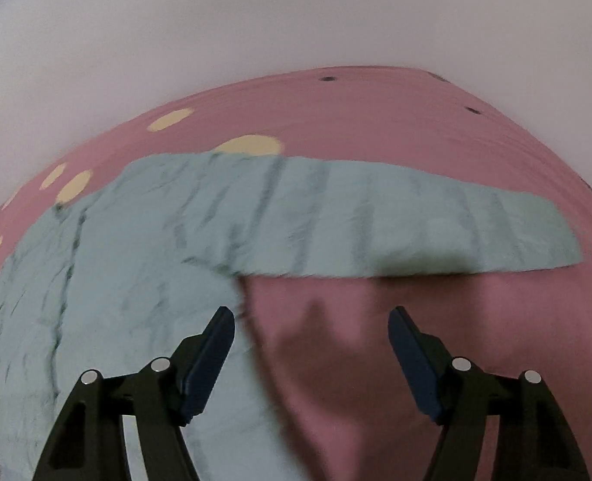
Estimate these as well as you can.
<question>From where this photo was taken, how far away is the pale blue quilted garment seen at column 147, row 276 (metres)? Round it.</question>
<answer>I'd estimate 0.23 m.</answer>
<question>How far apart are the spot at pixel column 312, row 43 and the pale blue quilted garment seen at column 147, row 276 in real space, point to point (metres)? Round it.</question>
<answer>Roughly 0.71 m.</answer>
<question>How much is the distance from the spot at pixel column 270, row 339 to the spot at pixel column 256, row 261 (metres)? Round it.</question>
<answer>Best guess: 0.07 m.</answer>
